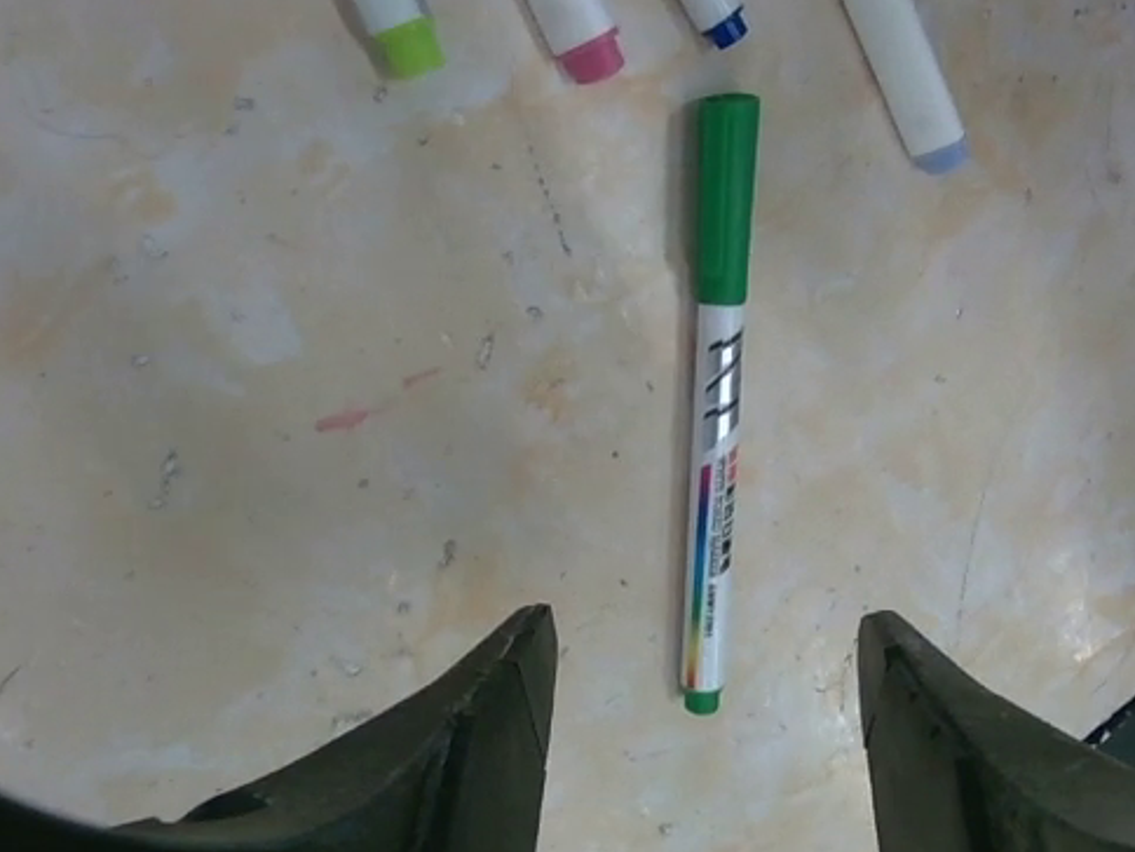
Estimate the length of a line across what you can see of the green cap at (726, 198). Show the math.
Real span ≈ 4.0 cm
Opposite edges: (725, 304), (728, 95)
Span in the image = √((728 - 725)² + (304 - 95)²) = 209 px
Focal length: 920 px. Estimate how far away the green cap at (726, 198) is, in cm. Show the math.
Distance = focal length × real span / span in the image = 920 × 4.0 / 209 = 17.6 cm
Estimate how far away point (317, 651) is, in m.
0.187
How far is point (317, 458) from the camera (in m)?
0.175
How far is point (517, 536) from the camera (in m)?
0.199
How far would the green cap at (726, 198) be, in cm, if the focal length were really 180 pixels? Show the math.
Distance = focal length × real span / span in the image = 180 × 4.0 / 209 = 3.4 cm
